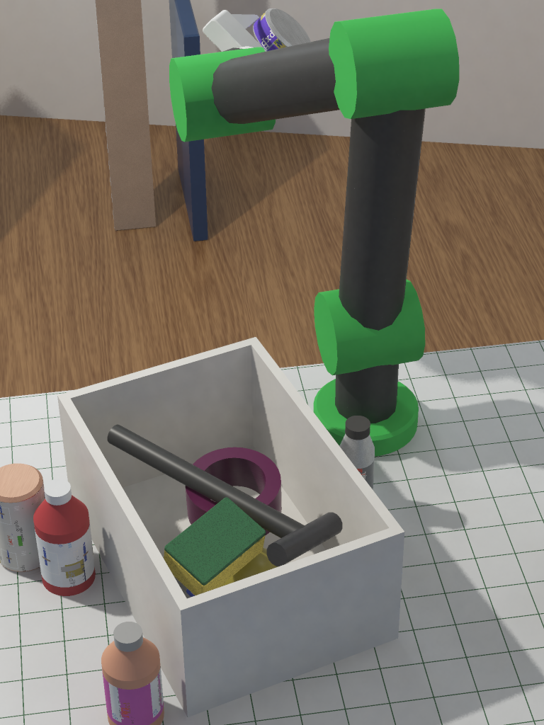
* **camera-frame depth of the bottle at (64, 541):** 179 centimeters
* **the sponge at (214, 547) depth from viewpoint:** 171 centimeters
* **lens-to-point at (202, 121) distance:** 194 centimeters
